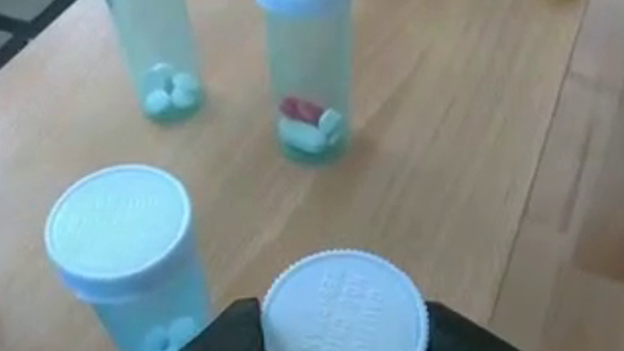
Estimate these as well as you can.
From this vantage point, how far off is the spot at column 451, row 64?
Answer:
approx. 23.1 centimeters
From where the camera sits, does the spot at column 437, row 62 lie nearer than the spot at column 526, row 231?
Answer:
yes
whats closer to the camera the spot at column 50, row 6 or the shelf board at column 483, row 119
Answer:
the shelf board at column 483, row 119
